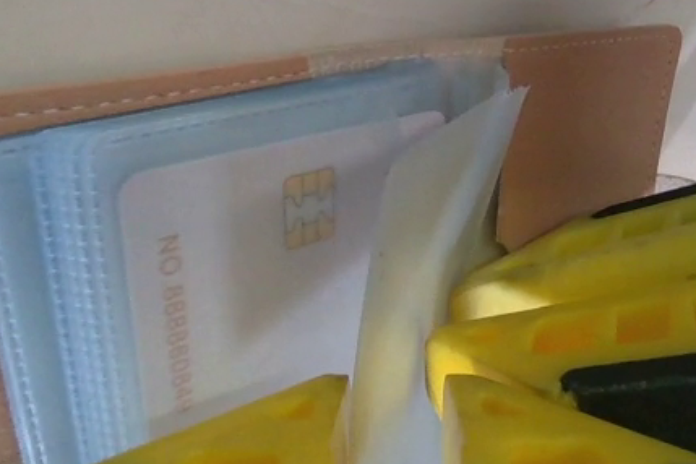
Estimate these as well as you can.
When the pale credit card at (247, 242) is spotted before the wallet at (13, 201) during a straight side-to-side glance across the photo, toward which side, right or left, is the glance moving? left
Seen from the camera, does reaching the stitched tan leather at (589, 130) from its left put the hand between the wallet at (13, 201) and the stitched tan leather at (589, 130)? yes
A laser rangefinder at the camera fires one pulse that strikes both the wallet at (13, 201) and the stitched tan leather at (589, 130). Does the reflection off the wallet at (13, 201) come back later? no
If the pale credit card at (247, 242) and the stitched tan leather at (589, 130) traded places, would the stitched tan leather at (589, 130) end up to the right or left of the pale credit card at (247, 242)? left
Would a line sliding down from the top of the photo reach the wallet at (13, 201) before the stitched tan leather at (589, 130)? no
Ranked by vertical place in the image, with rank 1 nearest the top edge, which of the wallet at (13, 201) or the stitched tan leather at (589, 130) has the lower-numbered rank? the stitched tan leather
